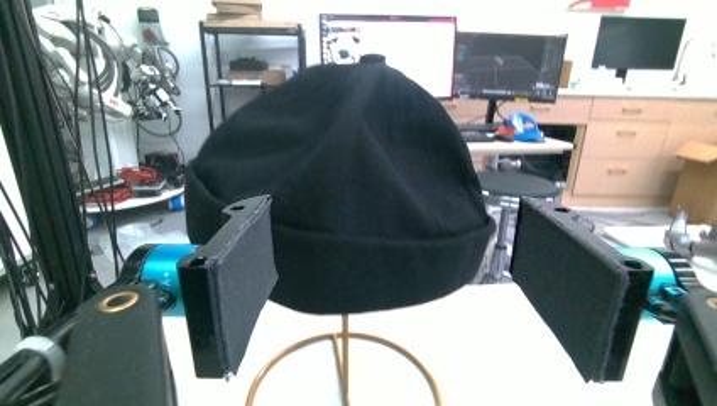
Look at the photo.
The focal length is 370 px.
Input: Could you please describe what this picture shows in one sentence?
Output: A black brimless hat with a folded edge sits on a thin gold-coloured stand on a white surface between two dark gripper jaws, with monitors, shelves, drawers and robotic equipment in the background.
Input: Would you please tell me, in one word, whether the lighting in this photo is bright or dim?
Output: Bright
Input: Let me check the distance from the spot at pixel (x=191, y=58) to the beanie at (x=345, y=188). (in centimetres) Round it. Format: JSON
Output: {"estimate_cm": 322}
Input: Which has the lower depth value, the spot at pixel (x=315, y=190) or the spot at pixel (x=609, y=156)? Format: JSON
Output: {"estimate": "spot at pixel (x=315, y=190)"}
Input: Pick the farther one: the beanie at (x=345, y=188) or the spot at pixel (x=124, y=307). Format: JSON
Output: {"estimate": "beanie at (x=345, y=188)"}
